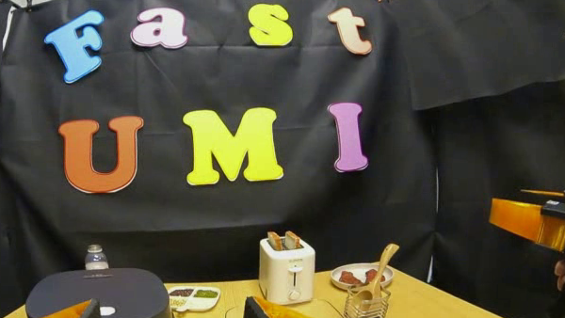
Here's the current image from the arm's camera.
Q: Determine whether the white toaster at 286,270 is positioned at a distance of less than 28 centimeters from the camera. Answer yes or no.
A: No.
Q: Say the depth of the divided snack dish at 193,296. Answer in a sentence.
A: The distance between the lens and the divided snack dish at 193,296 is 68.2 centimeters.
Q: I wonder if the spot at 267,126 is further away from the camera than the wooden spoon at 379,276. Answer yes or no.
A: Yes.
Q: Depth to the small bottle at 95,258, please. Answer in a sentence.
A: The distance between the camera and the small bottle at 95,258 comes out to 59.0 centimeters.
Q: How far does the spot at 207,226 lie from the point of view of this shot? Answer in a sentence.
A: The estimated depth of the spot at 207,226 from the camera is 93.4 centimeters.
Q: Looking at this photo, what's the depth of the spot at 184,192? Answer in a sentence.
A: In this image, the depth of the spot at 184,192 is roughly 92.9 centimeters.
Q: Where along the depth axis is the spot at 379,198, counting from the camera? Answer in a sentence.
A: The spot at 379,198 lies at roughly 107.0 centimeters from the camera.
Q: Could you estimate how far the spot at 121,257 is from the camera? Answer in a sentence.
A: Relative to the camera, the spot at 121,257 sits at a depth of 82.8 centimeters.
